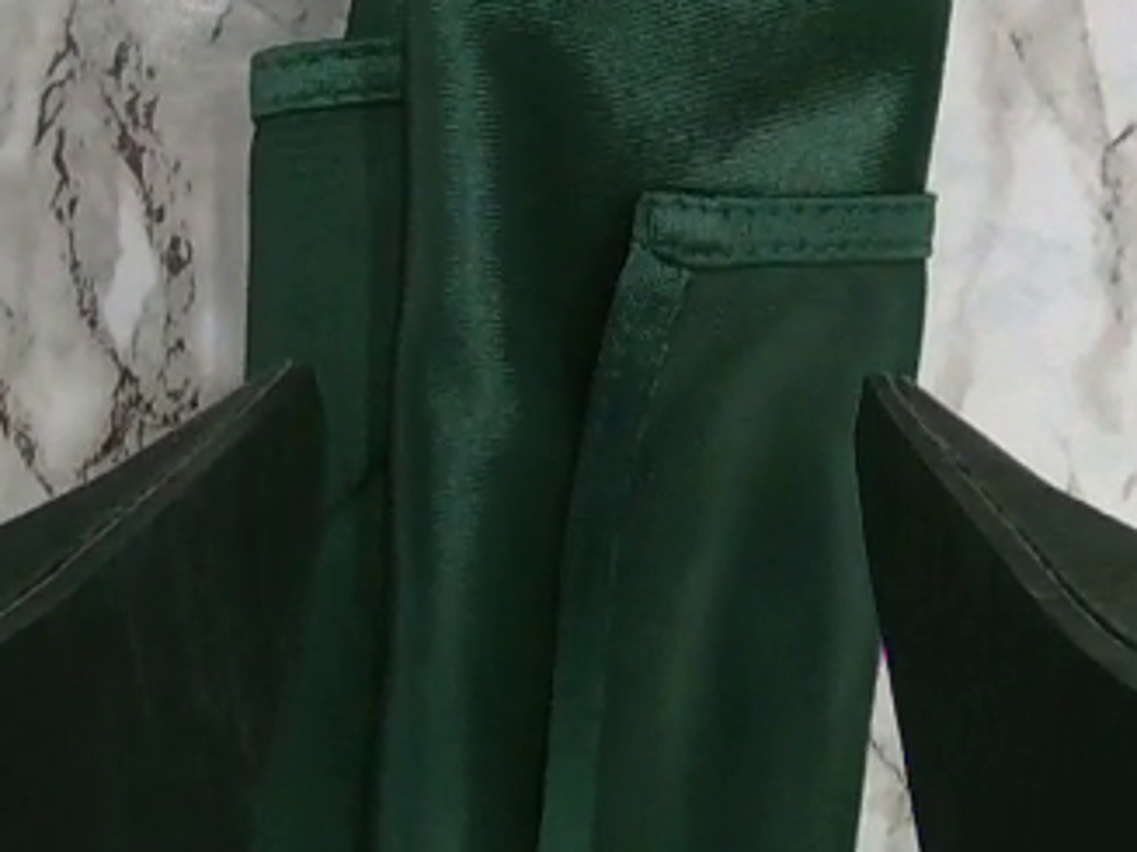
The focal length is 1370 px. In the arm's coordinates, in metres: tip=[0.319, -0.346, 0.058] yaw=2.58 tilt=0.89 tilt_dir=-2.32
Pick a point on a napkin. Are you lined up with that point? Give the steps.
Napkin: at (627, 363)
Where the gripper would land if it went straight down: (553, 394)
Gap right in the image ≈ 0.010 m
Gap up in the image ≈ 0.004 m
Image right, in the arm's axes = (cos(yaw), sin(yaw)) = (cos(2.58), sin(2.58)) = (-0.846, 0.533)
Image up, in the arm's axes = (-sin(yaw), cos(yaw)) = (-0.533, -0.846)
Move = gap right × image right + gap up × image up = 0.010 × (-0.846, 0.533) + 0.004 × (-0.533, -0.846) = (-0.011, 0.002) m
New position = tip + move = (0.319, -0.346) + (-0.011, 0.002) = (0.308, -0.344) m
Length of the move = √((-0.011)² + 0.002²) = 0.011 m
Lined up (within 0.02 m)? 0.011 < 0.02, so yes
